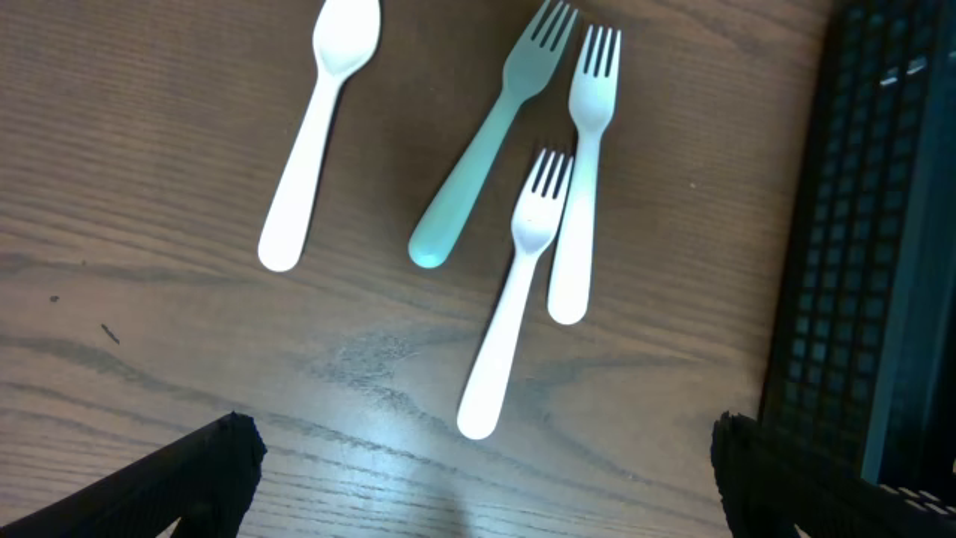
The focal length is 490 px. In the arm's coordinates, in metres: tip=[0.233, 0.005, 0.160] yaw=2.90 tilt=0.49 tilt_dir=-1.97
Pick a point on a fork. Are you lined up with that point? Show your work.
Fork: pixel (535, 218)
Going straight down, the gripper lands at: (452, 338)
Error right in the image ~ 0.044 m
Error up in the image ~ 0.067 m
Image right, in the arm's axes = (cos(yaw), sin(yaw)) = (cos(2.90), sin(2.90)) = (-0.971, 0.239)
Image up, in the arm's axes = (-sin(yaw), cos(yaw)) = (-0.239, -0.971)
Move = error right * image right + error up * image up = 0.044 * (-0.971, 0.239) + 0.067 * (-0.239, -0.971) = (-0.059, -0.055) m
New position = tip + move = (0.233, 0.005) + (-0.059, -0.055) = (0.174, -0.050) m
Distance to move = sqrt((-0.059)**2 + (-0.055)**2) = 0.081 m
Lined up (within 0.02 m)? 0.081 >= 0.02, so no
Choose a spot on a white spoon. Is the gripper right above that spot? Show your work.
White spoon: pixel (347, 32)
Going straight down, the gripper lands at: (452, 338)
Error right in the image ~ -0.059 m
Error up in the image ~ 0.164 m
Image right, in the arm's axes = (cos(yaw), sin(yaw)) = (cos(2.90), sin(2.90)) = (-0.971, 0.239)
Image up, in the arm's axes = (-sin(yaw), cos(yaw)) = (-0.239, -0.971)
Move = error right * image right + error up * image up = -0.059 * (-0.971, 0.239) + 0.164 * (-0.239, -0.971) = (0.018, -0.173) m
New position = tip + move = (0.233, 0.005) + (0.018, -0.173) = (0.251, -0.168) m
Distance to move = sqrt(0.018**2 + (-0.173)**2) = 0.174 m
Lined up (within 0.02 m)? 0.174 >= 0.02, so no
